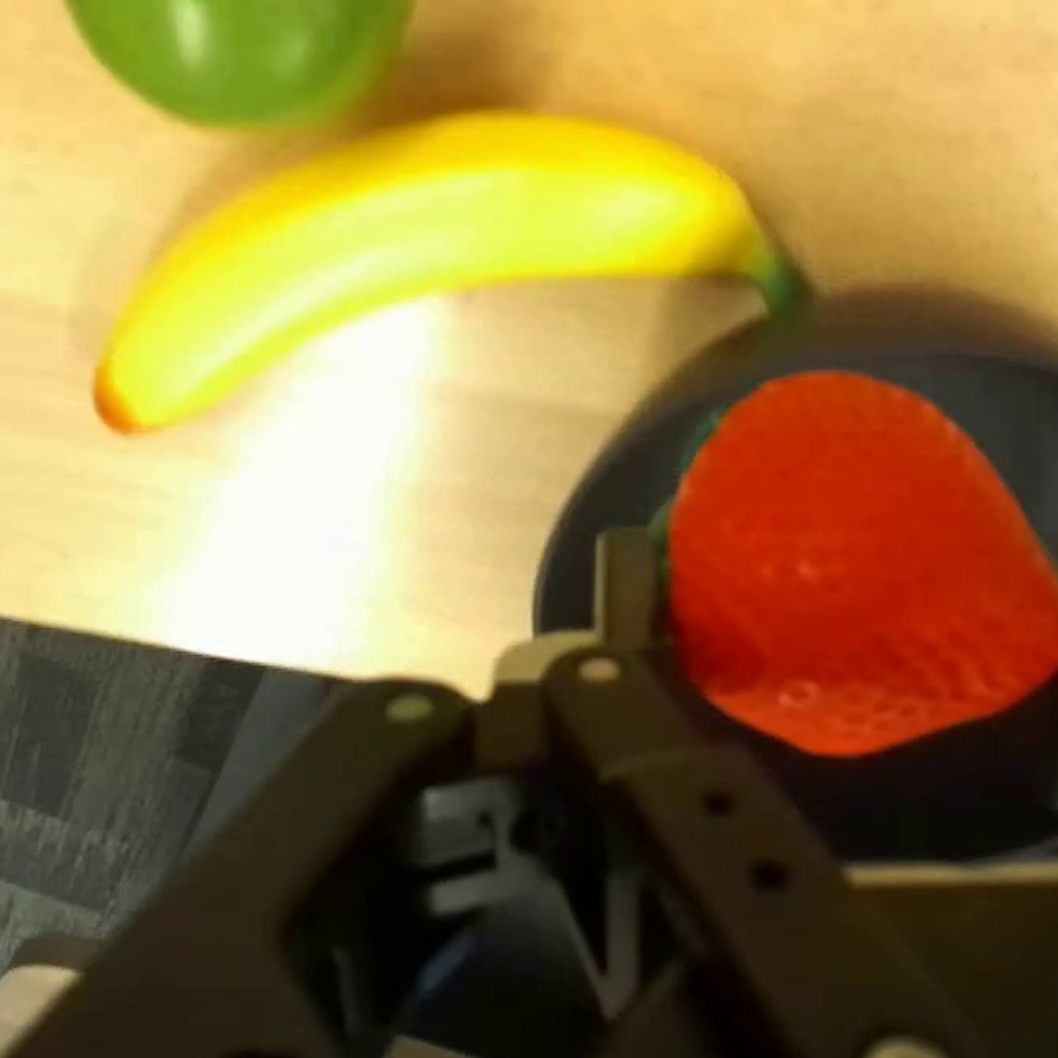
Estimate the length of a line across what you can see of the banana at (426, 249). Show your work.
True size ≈ 15.3 cm
Edges: (125, 305), (740, 191)
Size in the image = √((740 - 125)² + (305 - 191)²) = 625 px
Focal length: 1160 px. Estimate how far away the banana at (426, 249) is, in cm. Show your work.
Depth = focal length × true size / size in the image = 1160 × 15.3 / 625 = 28.4 cm
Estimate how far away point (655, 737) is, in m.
0.108
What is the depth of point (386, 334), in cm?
32.1
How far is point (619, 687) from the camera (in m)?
0.118
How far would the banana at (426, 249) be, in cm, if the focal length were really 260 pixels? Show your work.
Depth = focal length × true size / size in the image = 260 × 15.3 / 625 = 6.4 cm
